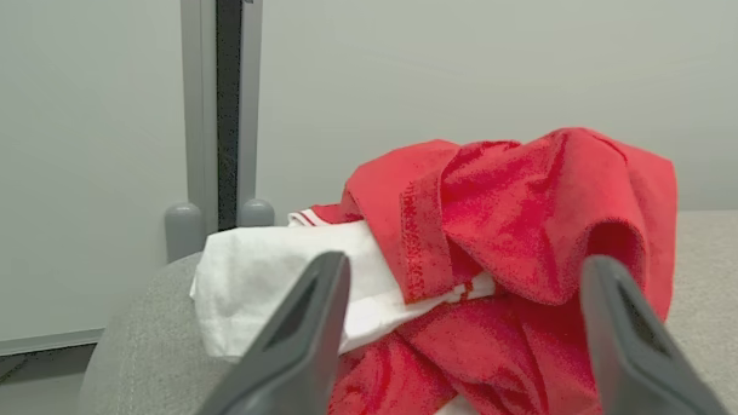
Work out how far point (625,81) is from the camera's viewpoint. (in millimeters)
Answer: 822
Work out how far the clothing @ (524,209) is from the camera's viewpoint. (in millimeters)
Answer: 210
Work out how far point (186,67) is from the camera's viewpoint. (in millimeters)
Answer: 652
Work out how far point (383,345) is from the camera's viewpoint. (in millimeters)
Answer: 227
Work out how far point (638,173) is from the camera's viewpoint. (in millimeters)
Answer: 184
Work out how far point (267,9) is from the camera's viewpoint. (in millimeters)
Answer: 647
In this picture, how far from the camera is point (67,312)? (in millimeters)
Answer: 734
